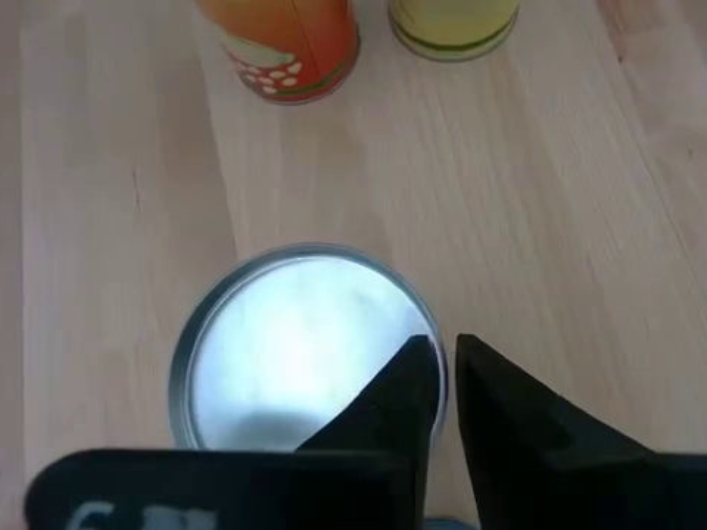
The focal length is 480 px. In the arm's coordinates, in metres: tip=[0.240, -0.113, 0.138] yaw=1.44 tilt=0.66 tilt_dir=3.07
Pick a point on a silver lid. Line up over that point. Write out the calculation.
Silver lid: at (305, 321)
Going straight down, the gripper lands at: (431, 392)
Offset right in the image ≈ -0.031 m
Offset up in the image ≈ 0.008 m
Image right, in the arm's axes = (cos(yaw), sin(yaw)) = (cos(1.44), sin(1.44)) = (0.130, 0.991)
Image up, in the arm's axes = (-sin(yaw), cos(yaw)) = (-0.991, 0.130)
Move = offset right · image right + offset up · image up = -0.031 · (0.130, 0.991) + 0.008 · (-0.991, 0.130) = (-0.012, -0.030) m
New position = tip + move = (0.240, -0.113) + (-0.012, -0.030) = (0.228, -0.143) m
Length of the move = √((-0.012)² + (-0.030)²) = 0.032 m
Lined up to begin with (within 0.02 m)? 0.032 ≥ 0.02, so no
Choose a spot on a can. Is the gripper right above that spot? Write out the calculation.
Can: at (289, 37)
Going straight down, the gripper lands at: (431, 392)
Offset right in the image ≈ -0.056 m
Offset up in the image ≈ 0.138 m
Image right, in the arm's axes = (cos(yaw), sin(yaw)) = (cos(1.44), sin(1.44)) = (0.130, 0.991)
Image up, in the arm's axes = (-sin(yaw), cos(yaw)) = (-0.991, 0.130)
Move = offset right · image right + offset up · image up = -0.056 · (0.130, 0.991) + 0.138 · (-0.991, 0.130) = (-0.144, -0.038) m
New position = tip + move = (0.240, -0.113) + (-0.144, -0.038) = (0.096, -0.151) m
Length of the move = √((-0.144)² + (-0.038)²) = 0.149 m
Lined up (within 0.02 m)? 0.149 ≥ 0.02, so no
